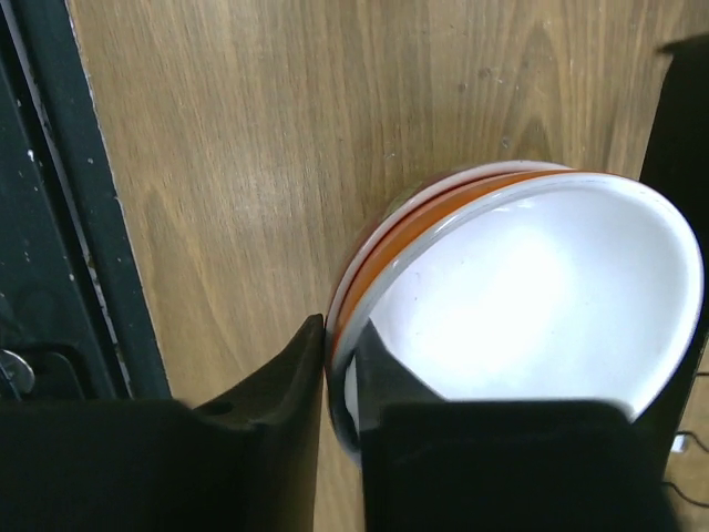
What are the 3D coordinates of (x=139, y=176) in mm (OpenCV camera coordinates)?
(-98, -41, 194)

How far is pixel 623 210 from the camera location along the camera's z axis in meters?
0.129

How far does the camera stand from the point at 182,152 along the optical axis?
0.190 m

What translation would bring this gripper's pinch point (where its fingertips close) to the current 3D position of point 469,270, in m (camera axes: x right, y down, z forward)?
(0.047, -0.019, 0.009)

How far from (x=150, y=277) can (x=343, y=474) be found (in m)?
0.158

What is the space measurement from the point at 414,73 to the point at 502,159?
5.2 centimetres

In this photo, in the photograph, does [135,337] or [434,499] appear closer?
[434,499]

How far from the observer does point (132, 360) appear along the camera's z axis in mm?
234

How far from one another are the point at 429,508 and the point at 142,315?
22.4 cm

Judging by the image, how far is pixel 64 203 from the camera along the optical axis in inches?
7.96

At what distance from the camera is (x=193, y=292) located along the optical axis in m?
0.215

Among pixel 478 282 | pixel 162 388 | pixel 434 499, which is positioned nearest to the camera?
pixel 434 499

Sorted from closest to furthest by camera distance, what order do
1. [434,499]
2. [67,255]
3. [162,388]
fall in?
[434,499] → [67,255] → [162,388]

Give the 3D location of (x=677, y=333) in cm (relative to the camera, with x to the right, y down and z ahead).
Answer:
(11.0, 2.2, 14.8)

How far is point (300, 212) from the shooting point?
0.199 m

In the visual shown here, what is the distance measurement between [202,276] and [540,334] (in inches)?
6.06

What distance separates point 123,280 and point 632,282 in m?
0.221

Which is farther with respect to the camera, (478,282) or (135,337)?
(135,337)

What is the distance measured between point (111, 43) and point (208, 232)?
8.5 centimetres

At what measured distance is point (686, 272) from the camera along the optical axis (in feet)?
0.447

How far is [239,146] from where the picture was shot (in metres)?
0.189

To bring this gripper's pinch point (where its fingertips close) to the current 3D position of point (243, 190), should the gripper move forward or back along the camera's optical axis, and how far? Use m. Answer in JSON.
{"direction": "forward", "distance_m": 0.047}

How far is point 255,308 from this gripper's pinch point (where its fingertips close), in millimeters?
82

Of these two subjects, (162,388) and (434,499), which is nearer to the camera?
(434,499)

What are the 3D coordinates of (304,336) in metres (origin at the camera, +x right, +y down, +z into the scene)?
(-0.015, 0.019, 0.121)

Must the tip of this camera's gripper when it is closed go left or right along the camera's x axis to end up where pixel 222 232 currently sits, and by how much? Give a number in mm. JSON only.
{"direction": "left", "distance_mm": 57}

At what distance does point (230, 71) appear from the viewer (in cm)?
17.7
